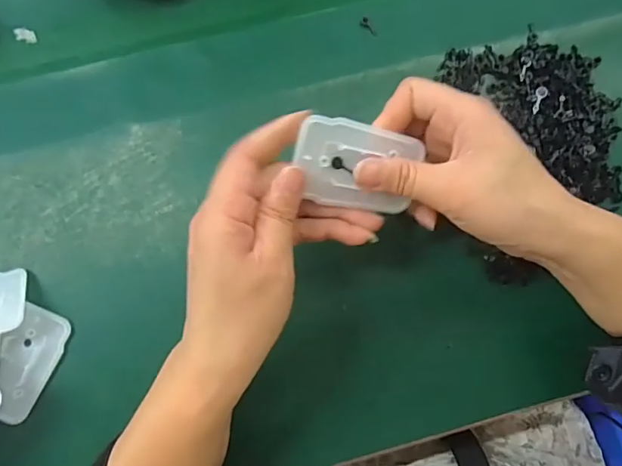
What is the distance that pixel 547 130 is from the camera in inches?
12.70

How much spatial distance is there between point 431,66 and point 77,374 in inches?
12.21

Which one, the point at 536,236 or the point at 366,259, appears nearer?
the point at 536,236

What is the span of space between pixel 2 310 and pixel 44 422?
0.075m

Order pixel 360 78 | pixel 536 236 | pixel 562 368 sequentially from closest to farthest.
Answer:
pixel 536 236 < pixel 562 368 < pixel 360 78

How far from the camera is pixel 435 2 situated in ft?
1.128

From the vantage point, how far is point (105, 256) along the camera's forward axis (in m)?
0.329

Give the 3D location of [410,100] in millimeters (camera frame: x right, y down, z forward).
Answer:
(53, -69, 251)

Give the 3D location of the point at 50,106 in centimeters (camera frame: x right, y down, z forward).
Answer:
(-16.9, -8.3, 33.6)

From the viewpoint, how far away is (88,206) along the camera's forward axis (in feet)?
1.086

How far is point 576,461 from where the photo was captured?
0.420 metres

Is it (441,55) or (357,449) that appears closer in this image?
(357,449)

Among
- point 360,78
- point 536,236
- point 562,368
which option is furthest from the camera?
point 360,78

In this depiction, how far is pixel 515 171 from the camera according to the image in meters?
0.230

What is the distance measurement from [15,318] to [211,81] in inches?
7.53

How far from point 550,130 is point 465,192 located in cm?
13.3

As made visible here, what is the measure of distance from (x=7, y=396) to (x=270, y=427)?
0.531ft

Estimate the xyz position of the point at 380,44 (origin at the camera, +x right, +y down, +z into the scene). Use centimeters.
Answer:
(4.9, -13.0, 33.7)

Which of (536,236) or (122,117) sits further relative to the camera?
(122,117)

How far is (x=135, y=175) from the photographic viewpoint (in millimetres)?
333

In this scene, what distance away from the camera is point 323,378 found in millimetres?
312

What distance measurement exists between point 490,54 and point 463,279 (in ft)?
0.521

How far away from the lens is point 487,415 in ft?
0.986
